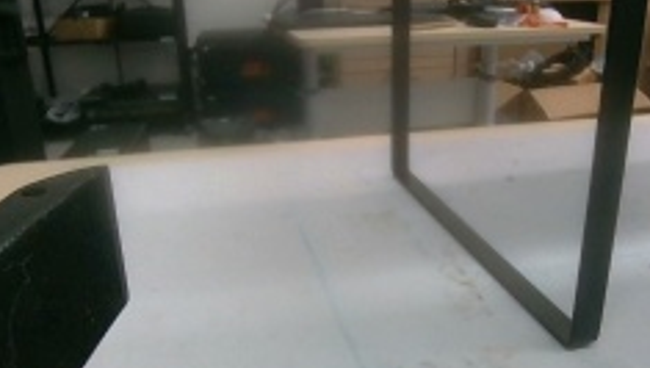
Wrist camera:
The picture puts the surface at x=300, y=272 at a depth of twenty-eight centimetres.
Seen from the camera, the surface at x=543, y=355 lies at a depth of twenty-one centimetres.
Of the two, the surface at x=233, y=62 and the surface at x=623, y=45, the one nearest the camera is the surface at x=623, y=45.
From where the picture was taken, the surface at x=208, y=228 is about thirty-two centimetres away.
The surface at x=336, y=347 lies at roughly twenty-two centimetres from the camera.
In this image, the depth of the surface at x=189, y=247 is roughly thirty-one centimetres.
